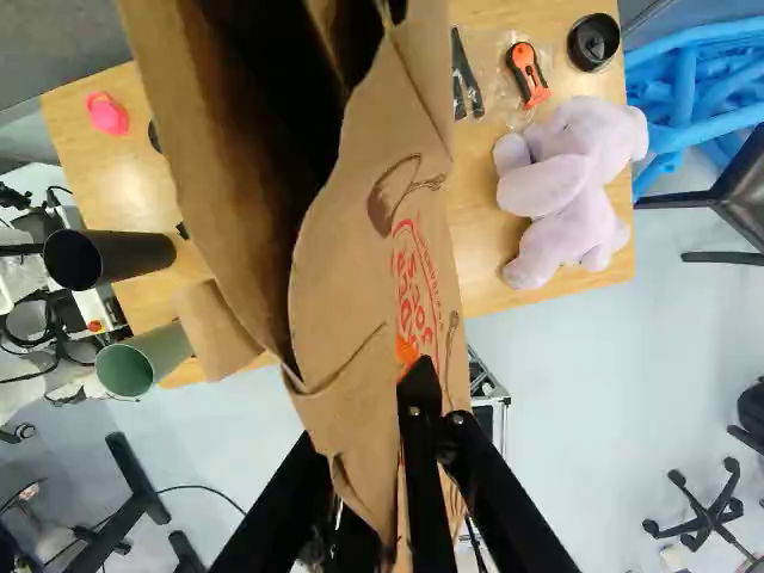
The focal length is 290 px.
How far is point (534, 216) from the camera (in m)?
0.477
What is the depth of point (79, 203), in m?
0.517
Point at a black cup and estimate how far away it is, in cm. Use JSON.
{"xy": [84, 259], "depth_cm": 41.5}
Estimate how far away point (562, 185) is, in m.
0.396
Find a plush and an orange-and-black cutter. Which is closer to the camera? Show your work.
Plush: at (555, 167), depth ≈ 38.8 cm
Orange-and-black cutter: at (521, 56), depth ≈ 48.4 cm
Compare the depths: 38.8 < 48.4
Closer: plush
